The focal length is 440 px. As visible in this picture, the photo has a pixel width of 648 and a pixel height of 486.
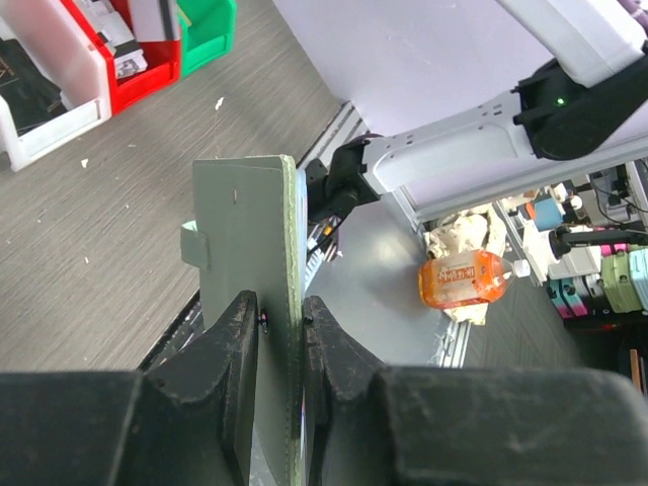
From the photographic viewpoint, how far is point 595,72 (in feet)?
1.36

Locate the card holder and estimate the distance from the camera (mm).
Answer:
(244,223), 148 mm

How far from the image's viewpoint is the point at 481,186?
0.92 m

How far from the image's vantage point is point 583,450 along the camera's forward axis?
3.2cm

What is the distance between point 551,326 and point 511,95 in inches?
195.38

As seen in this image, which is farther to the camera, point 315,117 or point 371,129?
point 371,129

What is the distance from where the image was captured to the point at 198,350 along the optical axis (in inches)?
3.50

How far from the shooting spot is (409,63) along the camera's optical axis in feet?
2.65

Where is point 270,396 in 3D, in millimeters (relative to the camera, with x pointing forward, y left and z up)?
(135, 17, -48)

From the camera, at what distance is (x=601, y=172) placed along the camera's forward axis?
949mm

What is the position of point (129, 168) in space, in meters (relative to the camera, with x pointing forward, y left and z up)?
(0.484, 0.225, 0.086)

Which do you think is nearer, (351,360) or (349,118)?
(351,360)

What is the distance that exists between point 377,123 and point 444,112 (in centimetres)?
13.7

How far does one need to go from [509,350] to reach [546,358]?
3.094ft

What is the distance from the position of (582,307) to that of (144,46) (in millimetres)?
5073

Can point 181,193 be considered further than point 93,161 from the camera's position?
Yes

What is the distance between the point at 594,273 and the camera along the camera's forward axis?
4.46m

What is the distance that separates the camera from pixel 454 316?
99.6cm
